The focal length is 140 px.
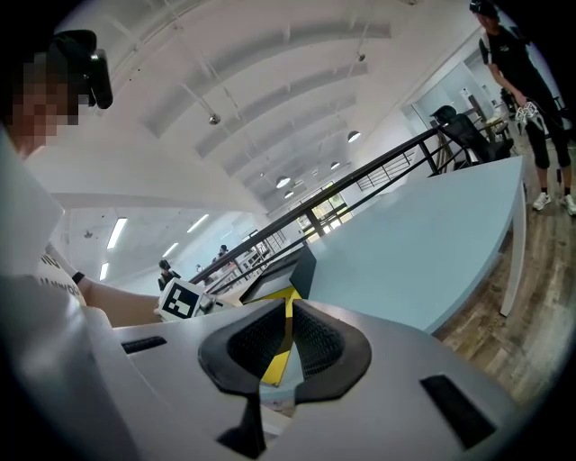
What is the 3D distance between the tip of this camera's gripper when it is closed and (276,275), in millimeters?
345

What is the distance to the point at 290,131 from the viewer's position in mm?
3772

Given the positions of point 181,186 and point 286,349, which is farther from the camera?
point 181,186

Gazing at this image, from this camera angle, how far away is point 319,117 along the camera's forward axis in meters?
3.680

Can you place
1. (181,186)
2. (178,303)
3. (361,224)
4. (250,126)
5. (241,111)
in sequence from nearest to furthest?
(178,303), (361,224), (181,186), (241,111), (250,126)

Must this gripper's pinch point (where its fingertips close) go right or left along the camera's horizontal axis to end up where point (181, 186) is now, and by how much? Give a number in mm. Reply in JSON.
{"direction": "left", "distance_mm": 1772}

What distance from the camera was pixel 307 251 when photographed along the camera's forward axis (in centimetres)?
47.7

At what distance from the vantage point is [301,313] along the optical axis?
8.6 cm

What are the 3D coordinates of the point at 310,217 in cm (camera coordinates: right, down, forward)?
(16.9, -9.5, 100.8)

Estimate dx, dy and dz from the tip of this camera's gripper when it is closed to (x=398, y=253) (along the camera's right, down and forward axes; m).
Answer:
(0.259, 0.001, 0.154)

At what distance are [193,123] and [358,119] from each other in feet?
17.073

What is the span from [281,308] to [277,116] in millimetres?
4284

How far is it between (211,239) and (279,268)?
5.651 metres

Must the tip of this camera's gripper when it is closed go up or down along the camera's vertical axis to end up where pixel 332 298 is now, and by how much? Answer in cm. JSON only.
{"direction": "down", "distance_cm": 9.7}

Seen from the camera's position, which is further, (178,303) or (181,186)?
(181,186)

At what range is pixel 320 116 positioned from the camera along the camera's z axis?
12.045 feet

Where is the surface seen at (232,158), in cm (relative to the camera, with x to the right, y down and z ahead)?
(-163.9, -211.8, 356.4)

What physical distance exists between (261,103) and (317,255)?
3693mm

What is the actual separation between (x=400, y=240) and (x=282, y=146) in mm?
4872

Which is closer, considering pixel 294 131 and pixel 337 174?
pixel 294 131

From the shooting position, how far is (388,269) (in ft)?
0.789

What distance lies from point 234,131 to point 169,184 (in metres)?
2.168

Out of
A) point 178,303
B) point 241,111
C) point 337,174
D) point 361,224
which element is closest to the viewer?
point 178,303

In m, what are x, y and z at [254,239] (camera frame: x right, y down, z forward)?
(-0.268, 0.078, 1.047)

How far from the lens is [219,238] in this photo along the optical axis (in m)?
5.199

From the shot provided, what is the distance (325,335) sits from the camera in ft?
0.207

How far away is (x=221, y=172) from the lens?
3.762 m
